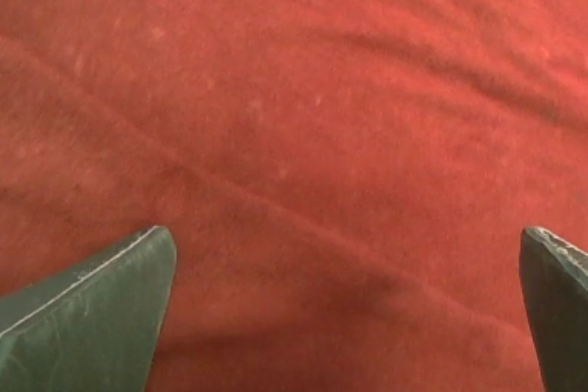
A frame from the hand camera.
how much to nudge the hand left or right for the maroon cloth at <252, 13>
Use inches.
left 1 in
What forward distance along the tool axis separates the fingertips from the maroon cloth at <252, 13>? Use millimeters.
69 mm
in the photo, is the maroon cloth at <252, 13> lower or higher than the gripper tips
higher
